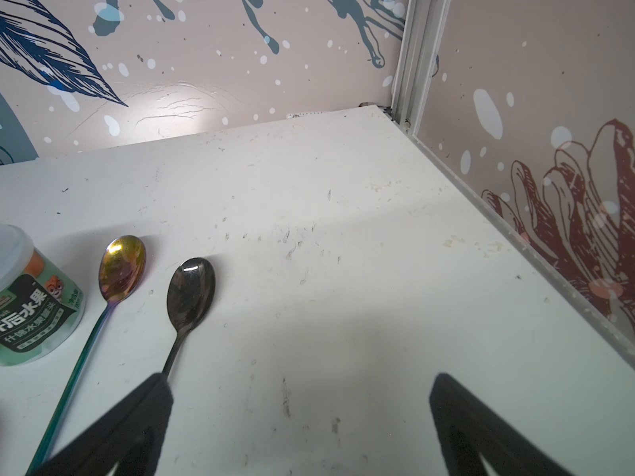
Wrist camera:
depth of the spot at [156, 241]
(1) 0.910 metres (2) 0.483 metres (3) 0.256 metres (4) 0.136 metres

3

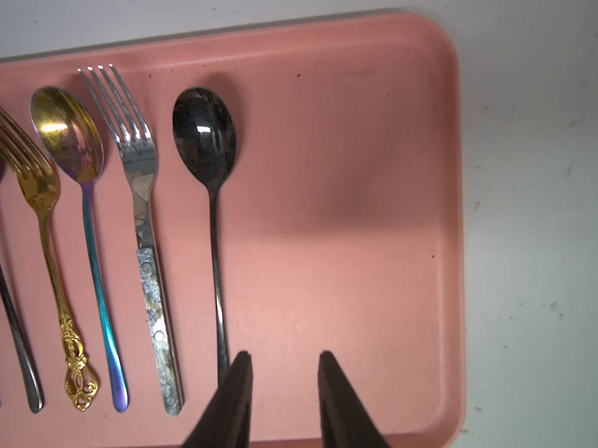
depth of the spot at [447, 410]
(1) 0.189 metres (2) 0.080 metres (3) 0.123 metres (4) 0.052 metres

1

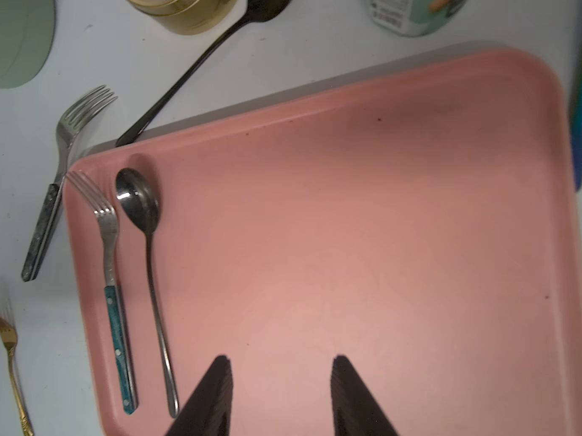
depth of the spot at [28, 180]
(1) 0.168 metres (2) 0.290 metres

2

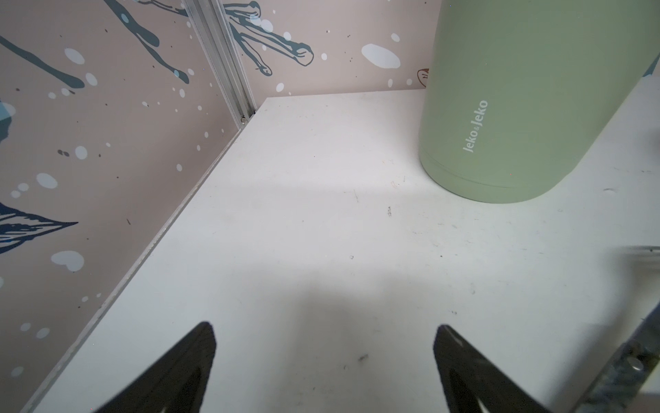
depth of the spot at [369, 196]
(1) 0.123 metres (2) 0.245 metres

2

